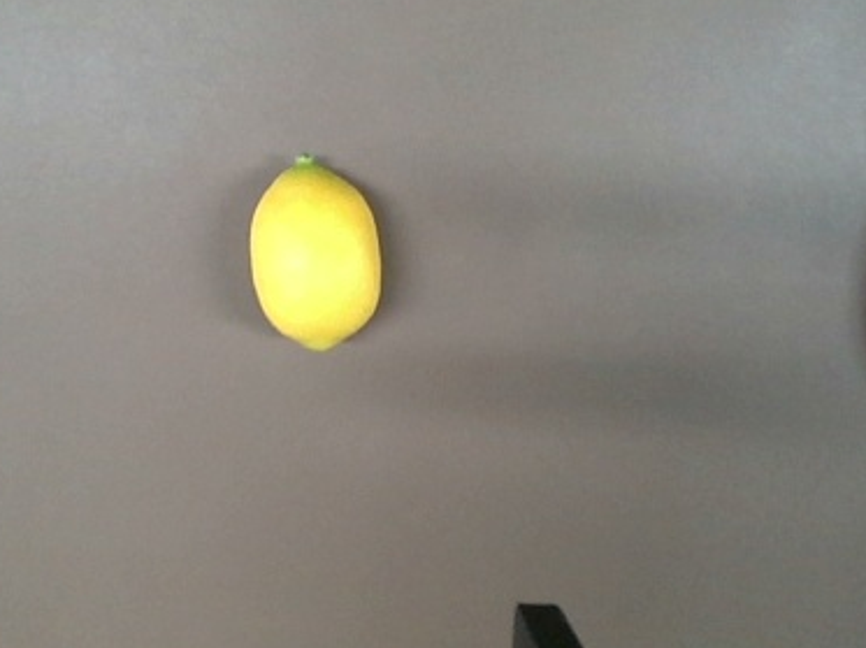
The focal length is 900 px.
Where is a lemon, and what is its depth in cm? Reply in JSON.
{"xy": [312, 240], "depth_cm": 41.3}
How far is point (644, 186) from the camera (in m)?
0.46
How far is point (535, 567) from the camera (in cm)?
50.1
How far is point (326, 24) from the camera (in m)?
0.45
